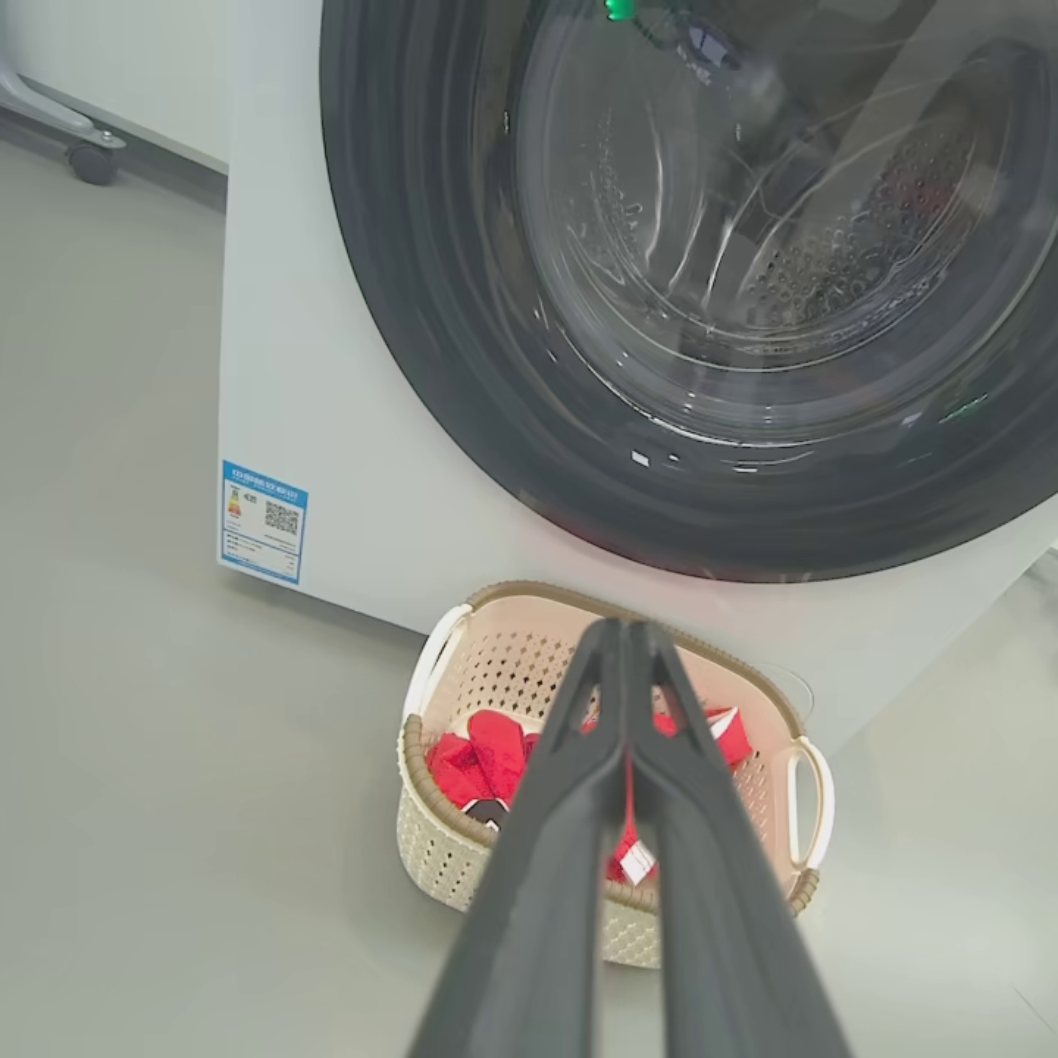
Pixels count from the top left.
What is the direct line distance between the blue label sticker at (263, 523) and the big white front-loading washing machine at (335, 443) (inches)? -> Estimated: 4.4 in.
width of the blue label sticker at (263, 523) (inches)? -> 2.7 in, roughly.
Which lies at a shorter distance from the camera: the round washing machine door at (440, 322) or the blue label sticker at (263, 523)? -> Looks like the round washing machine door.
Measure the straight-line distance from the round washing machine door at (440, 322) to the small cream perforated plastic basket at (429, 861). In inches, please. -> Around 12.1 in.
